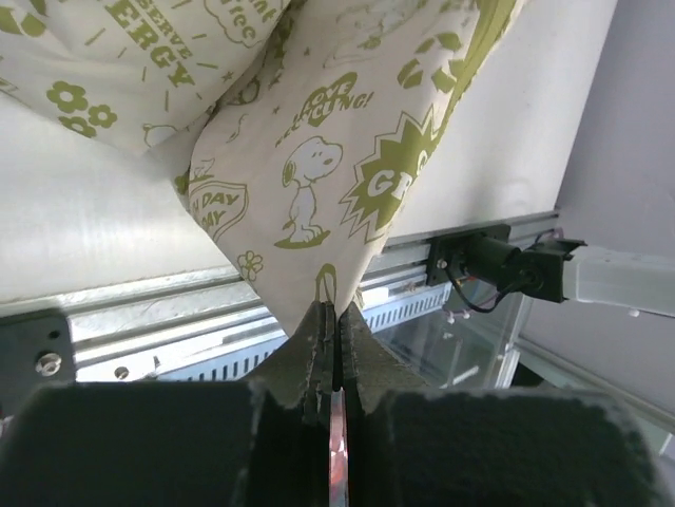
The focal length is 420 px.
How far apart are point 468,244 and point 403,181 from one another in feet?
1.591

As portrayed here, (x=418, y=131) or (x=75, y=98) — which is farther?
(x=75, y=98)

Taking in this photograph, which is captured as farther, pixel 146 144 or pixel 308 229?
pixel 146 144

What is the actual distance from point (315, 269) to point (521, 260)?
44.9 cm

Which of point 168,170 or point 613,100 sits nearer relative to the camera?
point 168,170

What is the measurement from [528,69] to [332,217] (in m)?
0.533

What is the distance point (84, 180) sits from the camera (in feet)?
0.848

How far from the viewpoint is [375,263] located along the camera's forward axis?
484mm

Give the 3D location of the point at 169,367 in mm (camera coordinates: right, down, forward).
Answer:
(-144, 93, 350)

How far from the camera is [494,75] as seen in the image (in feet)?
1.645

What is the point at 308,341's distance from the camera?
3.93 inches

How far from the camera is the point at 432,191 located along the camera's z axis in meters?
0.502

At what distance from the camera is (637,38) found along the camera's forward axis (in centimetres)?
65.5

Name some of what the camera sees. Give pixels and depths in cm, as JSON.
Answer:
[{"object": "printed fabric", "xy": [317, 170], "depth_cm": 16.0}]

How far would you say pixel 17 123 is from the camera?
0.746 feet

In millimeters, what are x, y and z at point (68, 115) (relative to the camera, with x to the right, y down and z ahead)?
(-145, -76, 220)

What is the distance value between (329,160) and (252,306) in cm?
25.6

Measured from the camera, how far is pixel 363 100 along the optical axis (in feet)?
0.507
